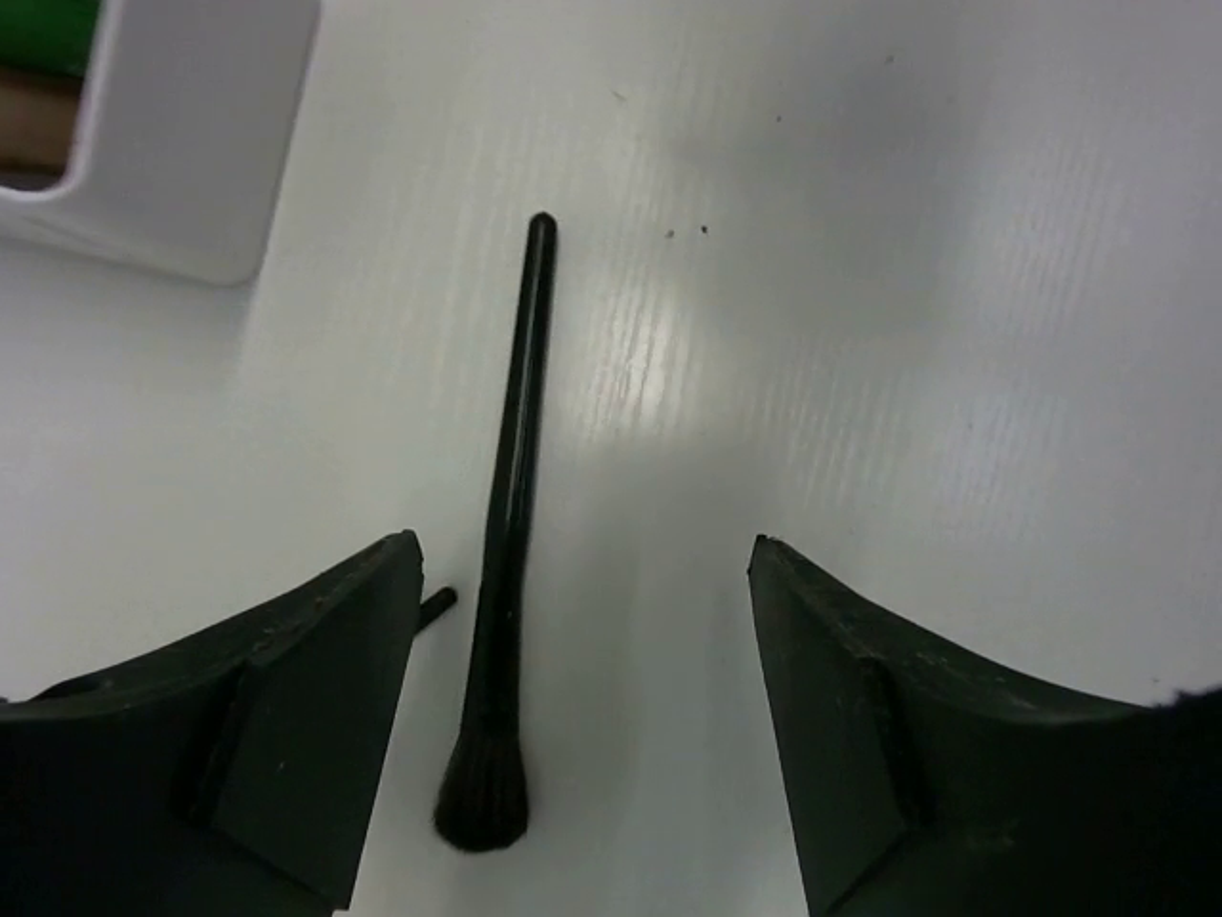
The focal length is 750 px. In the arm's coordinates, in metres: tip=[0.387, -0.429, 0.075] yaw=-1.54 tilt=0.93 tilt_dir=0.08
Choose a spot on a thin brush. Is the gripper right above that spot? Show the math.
Thin brush: pixel (510, 459)
Going straight down, the gripper lands at: (608, 539)
Gap right in the image ≈ -0.025 m
Gap up in the image ≈ 0.023 m
Image right, in the arm's axes = (cos(yaw), sin(yaw)) = (cos(-1.54), sin(-1.54)) = (0.031, -1.000)
Image up, in the arm's axes = (-sin(yaw), cos(yaw)) = (1.000, 0.031)
Move = gap right × image right + gap up × image up = -0.025 × (0.031, -1.000) + 0.023 × (1.000, 0.031) = (0.022, 0.026) m
Goal = tip + move = (0.387, -0.429) + (0.022, 0.026) = (0.409, -0.403) m
Distance to move = √(0.022² + 0.026²) = 0.034 m
Lined up (within 0.02 m)? 0.034 ≥ 0.02, so no
